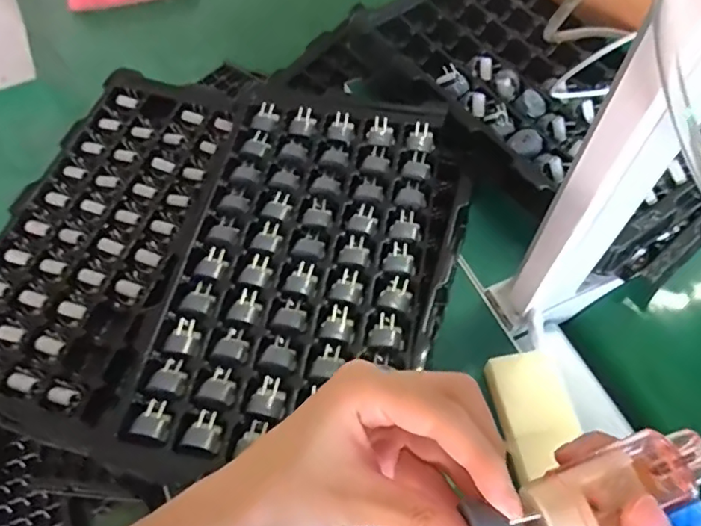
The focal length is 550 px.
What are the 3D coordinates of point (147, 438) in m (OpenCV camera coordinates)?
(-0.137, 0.119, 0.373)

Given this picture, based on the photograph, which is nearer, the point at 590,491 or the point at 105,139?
the point at 590,491

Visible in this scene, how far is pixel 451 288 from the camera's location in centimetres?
48.4

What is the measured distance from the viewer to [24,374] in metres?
0.432

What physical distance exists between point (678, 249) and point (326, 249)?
0.292 metres

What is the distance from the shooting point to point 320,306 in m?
0.423

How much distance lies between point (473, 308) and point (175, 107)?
356mm

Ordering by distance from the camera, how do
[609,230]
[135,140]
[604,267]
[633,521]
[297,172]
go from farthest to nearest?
[135,140], [297,172], [604,267], [609,230], [633,521]

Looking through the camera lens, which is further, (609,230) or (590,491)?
(609,230)

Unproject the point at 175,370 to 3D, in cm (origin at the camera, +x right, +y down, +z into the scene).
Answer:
(-12.8, 7.9, 40.4)

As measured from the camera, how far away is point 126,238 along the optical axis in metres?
0.493

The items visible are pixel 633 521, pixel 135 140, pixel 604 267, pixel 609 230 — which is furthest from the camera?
pixel 135 140

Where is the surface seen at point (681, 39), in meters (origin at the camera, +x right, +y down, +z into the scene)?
(0.134, -0.091, 0.224)

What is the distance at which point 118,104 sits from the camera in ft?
1.890

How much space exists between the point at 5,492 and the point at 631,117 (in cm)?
123.6

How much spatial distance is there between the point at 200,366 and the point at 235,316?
46 millimetres

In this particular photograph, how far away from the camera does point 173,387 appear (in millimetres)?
397

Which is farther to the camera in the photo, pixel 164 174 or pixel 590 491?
pixel 164 174

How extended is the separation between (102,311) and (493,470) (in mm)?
369

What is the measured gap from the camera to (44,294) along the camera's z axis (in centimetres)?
47.2

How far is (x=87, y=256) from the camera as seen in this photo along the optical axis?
482mm

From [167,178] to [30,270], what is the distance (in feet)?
0.467

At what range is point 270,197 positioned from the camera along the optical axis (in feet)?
1.569
